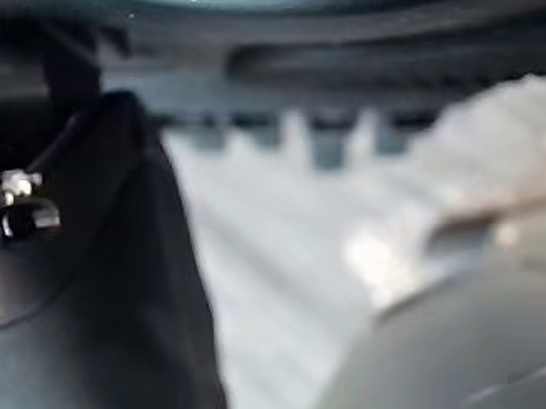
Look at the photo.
- the spot at pixel (x=87, y=361) distance from lens: 0.052 m
- measured depth of the spot at pixel (x=460, y=39): 0.064 m
- the spot at pixel (x=471, y=166) camera distance: 0.589 m
- Euclidean distance the spot at pixel (x=147, y=60) to the spot at pixel (x=530, y=65): 0.050 m
- distance from camera to the spot at pixel (x=476, y=37): 0.064 m
- the spot at pixel (x=336, y=84) distance to camera: 0.071 m
- measured depth of the spot at pixel (x=530, y=65): 0.068 m
